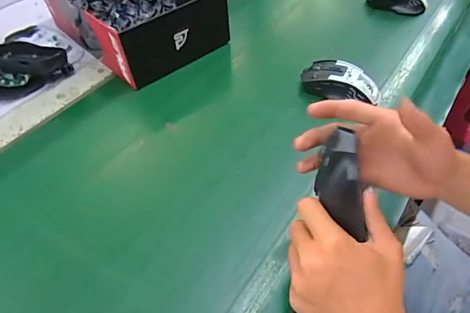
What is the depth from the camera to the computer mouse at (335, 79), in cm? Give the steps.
Edges: (300, 81), (379, 90)
Physical span across the view ≈ 11.7 cm
Span in the image = √((379 - 300)² + (90 - 81)²) = 80 px
Focal length ≈ 360 px
Depth = focal length · physical span / span in the image = 360 · 11.7 / 80 = 52.6 cm
